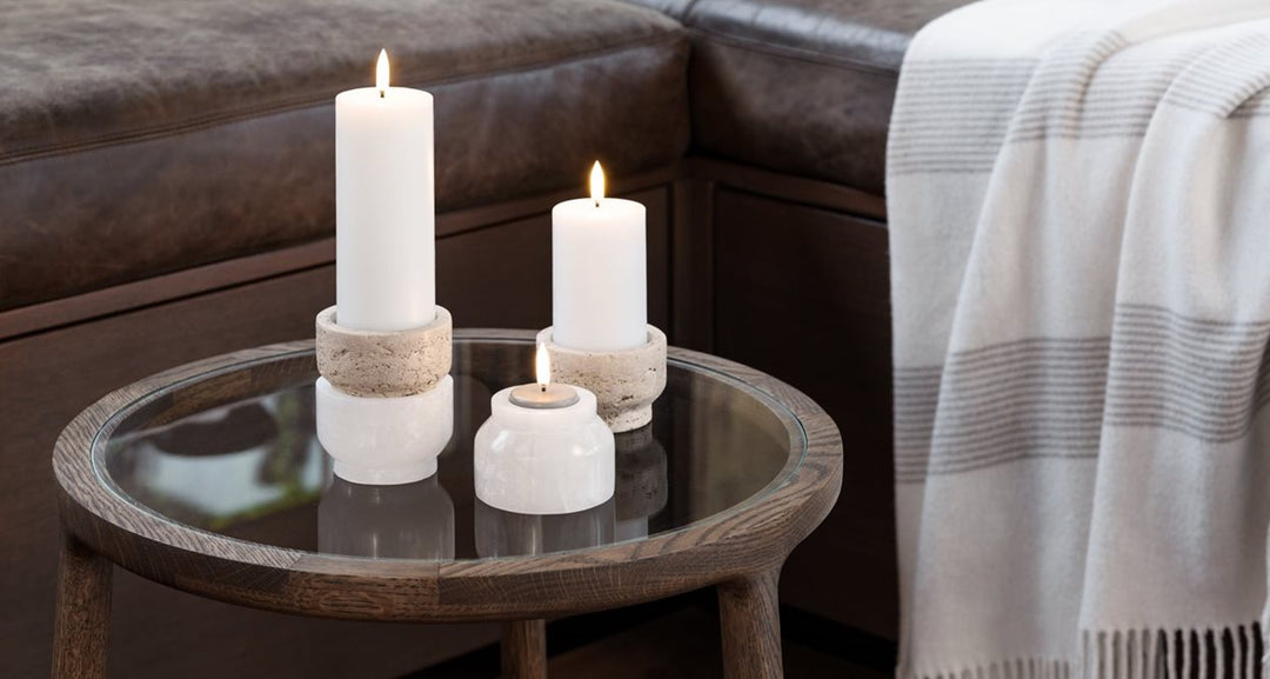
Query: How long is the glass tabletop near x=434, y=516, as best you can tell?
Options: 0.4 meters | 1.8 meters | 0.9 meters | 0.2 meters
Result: 0.4 meters
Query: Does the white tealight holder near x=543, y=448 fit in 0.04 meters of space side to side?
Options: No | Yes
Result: No
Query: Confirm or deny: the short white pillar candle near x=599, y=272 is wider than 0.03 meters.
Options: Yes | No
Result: Yes
